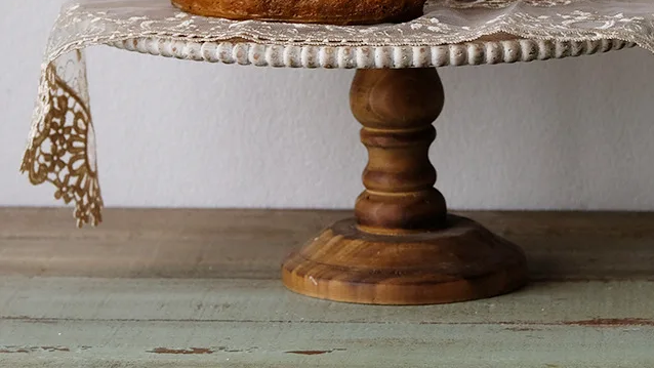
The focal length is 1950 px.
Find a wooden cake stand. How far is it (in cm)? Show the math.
Location: (394, 173)
Opposite edges: (332, 46), (455, 300)
Size in pixels = sqrt((455 - 332)^2 + (300 - 46)^2) = 282 px
Physical size ≈ 14.2 cm
Depth = focal length * physical size / size in pixels = 1950 * 14.2 / 282 = 98.2 cm
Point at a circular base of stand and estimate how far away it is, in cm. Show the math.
Location: (405, 266)
Opposite edges: (282, 268), (526, 263)
Size in pixels = sqrt((526 - 282)^2 + (268 - 263)^2) = 244 px
Physical size ≈ 12.2 cm
Depth = focal length * physical size / size in pixels = 1950 * 12.2 / 244 = 97.5 cm
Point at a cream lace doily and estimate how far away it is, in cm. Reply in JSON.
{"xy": [416, 43], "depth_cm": 85.2}
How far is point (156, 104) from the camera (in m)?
1.201
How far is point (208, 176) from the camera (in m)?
1.204
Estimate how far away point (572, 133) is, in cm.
119.0
